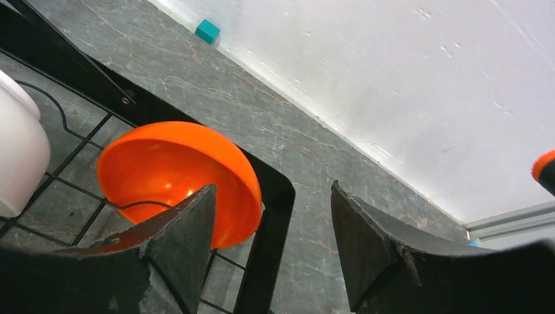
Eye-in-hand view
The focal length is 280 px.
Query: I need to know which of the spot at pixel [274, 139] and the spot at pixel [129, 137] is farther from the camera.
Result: The spot at pixel [274, 139]
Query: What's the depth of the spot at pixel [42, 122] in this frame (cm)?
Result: 22.4 cm
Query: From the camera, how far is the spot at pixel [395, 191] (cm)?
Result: 45.7 cm
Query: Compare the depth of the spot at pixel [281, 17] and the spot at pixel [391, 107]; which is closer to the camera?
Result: The spot at pixel [281, 17]
